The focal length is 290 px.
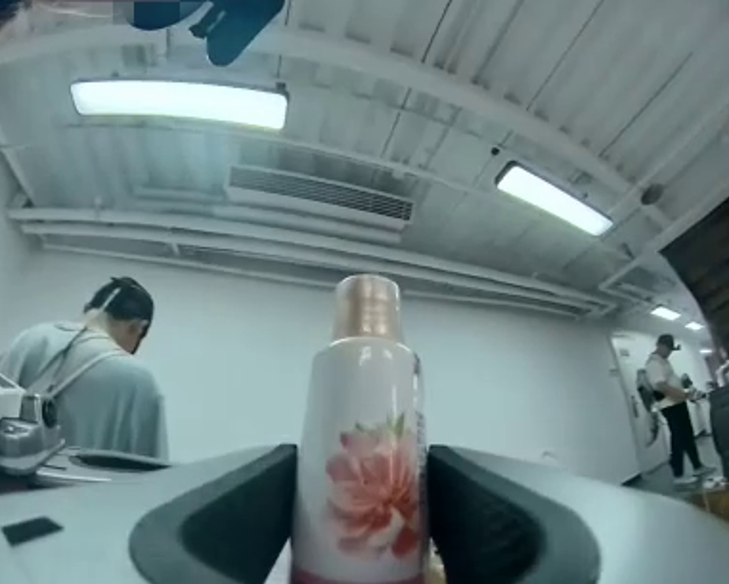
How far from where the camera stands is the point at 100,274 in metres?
1.90

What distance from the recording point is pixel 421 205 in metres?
2.28

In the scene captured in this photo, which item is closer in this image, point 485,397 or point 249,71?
point 249,71

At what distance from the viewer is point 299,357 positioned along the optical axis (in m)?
2.13

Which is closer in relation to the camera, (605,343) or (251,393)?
(251,393)

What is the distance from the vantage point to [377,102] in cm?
155.6

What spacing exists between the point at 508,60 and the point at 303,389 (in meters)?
2.49

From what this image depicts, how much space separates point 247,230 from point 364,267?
36.53 inches

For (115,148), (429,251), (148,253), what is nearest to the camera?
(115,148)

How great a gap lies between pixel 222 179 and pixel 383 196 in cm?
119.2

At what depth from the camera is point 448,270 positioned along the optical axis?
2381 millimetres

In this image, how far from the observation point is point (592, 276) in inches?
121.23

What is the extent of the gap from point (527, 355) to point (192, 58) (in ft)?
11.96

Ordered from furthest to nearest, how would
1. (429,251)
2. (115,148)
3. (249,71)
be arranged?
(429,251) → (115,148) → (249,71)

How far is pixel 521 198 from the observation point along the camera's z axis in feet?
5.60

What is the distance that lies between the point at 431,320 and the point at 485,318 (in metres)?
0.65

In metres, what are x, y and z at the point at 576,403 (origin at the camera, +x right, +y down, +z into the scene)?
(2.373, 1.212, 2.677)

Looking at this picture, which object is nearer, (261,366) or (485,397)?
(261,366)

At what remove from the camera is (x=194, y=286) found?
2148 millimetres

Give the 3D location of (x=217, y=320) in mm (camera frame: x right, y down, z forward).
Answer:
(-1138, 216, 2076)

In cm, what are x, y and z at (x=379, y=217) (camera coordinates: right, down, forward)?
(11.0, -53.6, 203.8)

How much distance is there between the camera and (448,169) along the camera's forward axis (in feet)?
6.45

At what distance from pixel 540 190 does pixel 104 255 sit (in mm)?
3394
